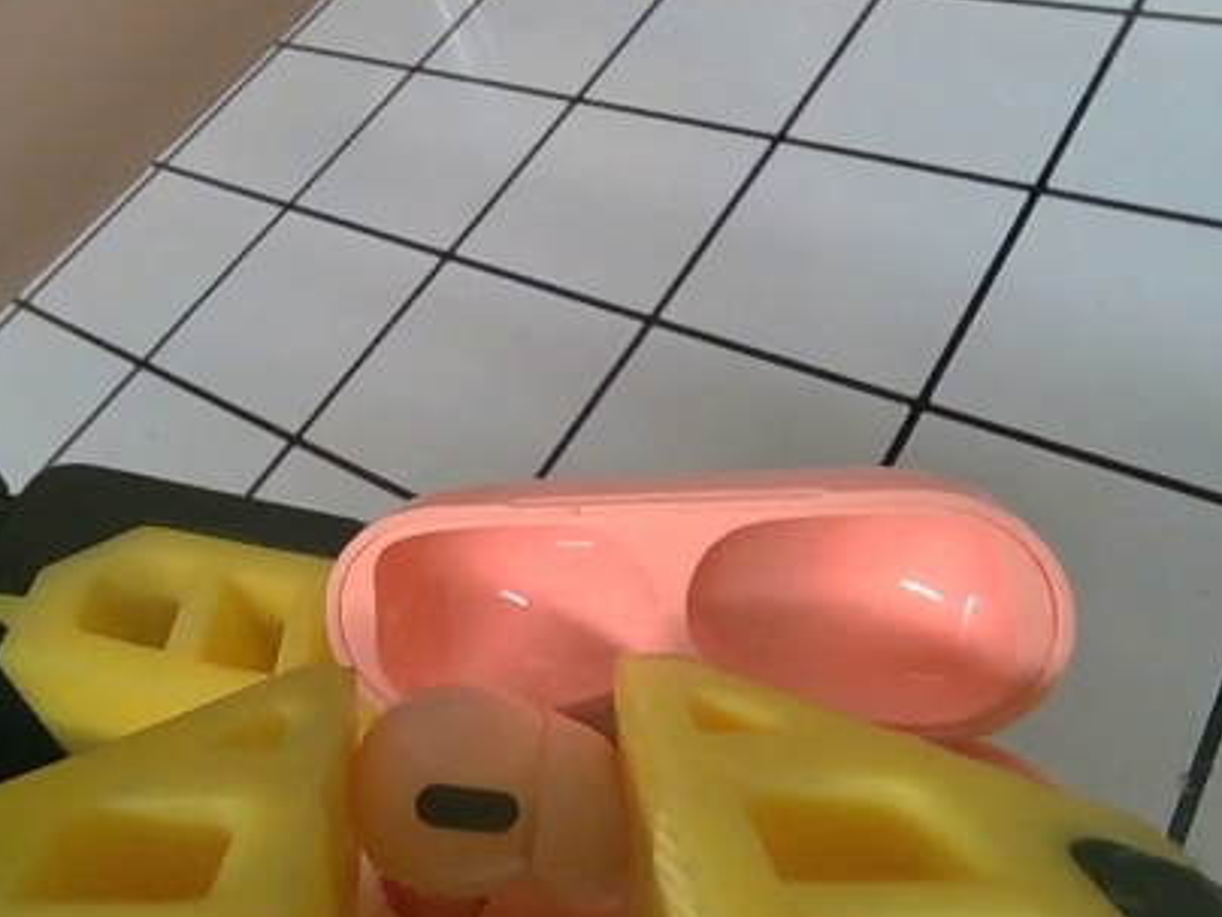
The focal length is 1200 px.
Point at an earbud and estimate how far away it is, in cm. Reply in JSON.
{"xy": [482, 791], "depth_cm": 8.2}
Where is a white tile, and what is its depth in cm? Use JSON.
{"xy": [1169, 349], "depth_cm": 35.7}
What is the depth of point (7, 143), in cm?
64.1
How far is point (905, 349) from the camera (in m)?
0.389
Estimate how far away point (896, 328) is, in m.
0.396
